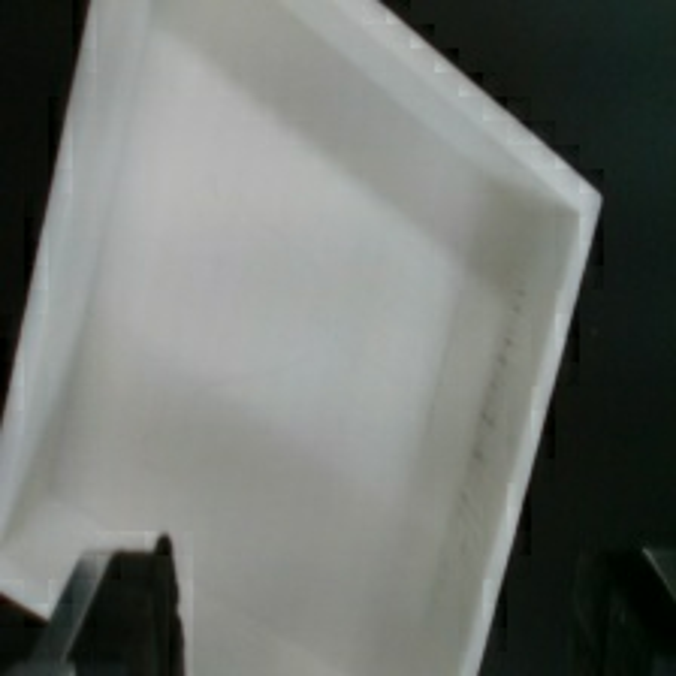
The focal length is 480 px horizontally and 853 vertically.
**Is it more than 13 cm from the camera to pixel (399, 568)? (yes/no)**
Yes

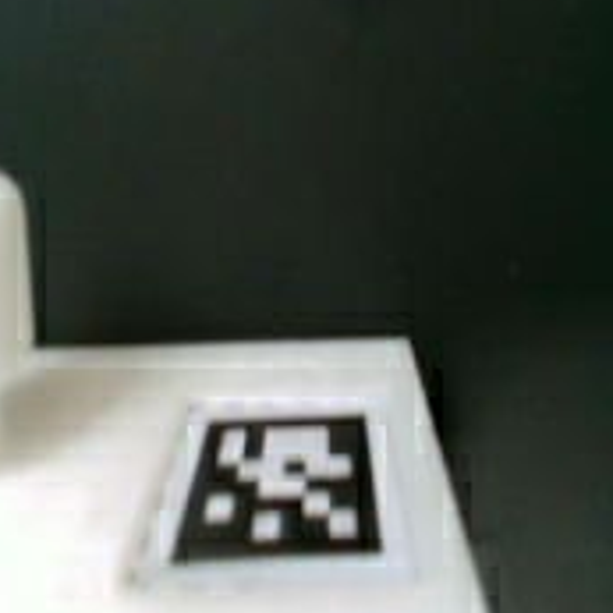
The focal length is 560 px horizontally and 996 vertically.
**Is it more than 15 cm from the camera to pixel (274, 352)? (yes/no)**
No

